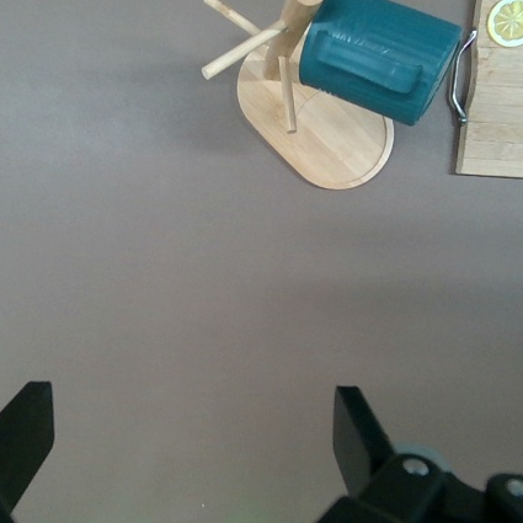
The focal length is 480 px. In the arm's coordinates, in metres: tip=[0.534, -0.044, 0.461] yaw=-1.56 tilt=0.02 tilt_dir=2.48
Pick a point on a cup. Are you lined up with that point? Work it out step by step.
Cup: at (382, 48)
Going straight down, the gripper lands at: (220, 244)
Offset right in the picture ≈ 0.119 m
Offset up in the picture ≈ 0.169 m
Picture right, in the arm's axes = (cos(yaw), sin(yaw)) = (cos(-1.56), sin(-1.56)) = (0.011, -1.000)
Picture up, in the arm's axes = (-sin(yaw), cos(yaw)) = (1.000, 0.011)
Move = offset right × picture right + offset up × picture up = 0.119 × (0.011, -1.000) + 0.169 × (1.000, 0.011) = (0.170, -0.117) m
Target = tip + move = (0.534, -0.044) + (0.170, -0.117) = (0.704, -0.161) m
Length of the move = √(0.170² + (-0.117)²) = 0.206 m
Lined up (within 0.02 m)? 0.206 ≥ 0.02, so no
